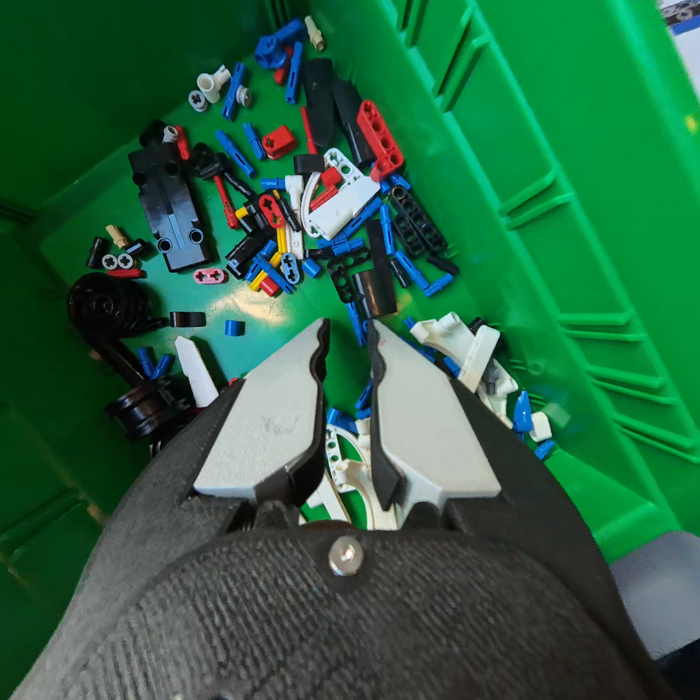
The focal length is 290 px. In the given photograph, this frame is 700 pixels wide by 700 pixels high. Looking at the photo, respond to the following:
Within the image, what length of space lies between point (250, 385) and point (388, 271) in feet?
0.31

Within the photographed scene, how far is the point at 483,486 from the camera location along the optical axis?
0.06m

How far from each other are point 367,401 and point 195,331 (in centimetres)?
10.0

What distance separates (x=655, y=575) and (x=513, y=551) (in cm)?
23.3

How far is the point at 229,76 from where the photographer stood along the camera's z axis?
138mm

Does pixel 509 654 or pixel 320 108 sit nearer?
pixel 509 654

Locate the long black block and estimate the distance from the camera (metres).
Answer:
(170, 204), 0.142 metres

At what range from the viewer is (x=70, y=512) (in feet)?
0.36

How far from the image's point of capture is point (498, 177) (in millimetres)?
99

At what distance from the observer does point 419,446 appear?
7.3 centimetres

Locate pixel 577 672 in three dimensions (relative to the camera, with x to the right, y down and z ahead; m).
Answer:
(0.030, 0.042, 0.038)

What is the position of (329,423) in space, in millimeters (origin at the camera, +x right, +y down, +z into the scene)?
(-12, 41, 162)

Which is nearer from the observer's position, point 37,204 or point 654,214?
point 654,214

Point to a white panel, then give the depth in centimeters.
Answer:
(340, 212), 14.2 centimeters

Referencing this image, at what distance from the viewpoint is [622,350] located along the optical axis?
95mm

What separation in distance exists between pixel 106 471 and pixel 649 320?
0.20 m

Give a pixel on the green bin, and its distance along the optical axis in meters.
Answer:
(530, 189), 0.089 meters

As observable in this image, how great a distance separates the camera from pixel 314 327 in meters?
0.12

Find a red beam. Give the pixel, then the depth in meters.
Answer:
[381,140], 0.137 meters

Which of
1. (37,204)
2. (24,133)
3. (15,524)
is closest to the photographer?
(15,524)

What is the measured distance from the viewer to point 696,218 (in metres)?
0.06
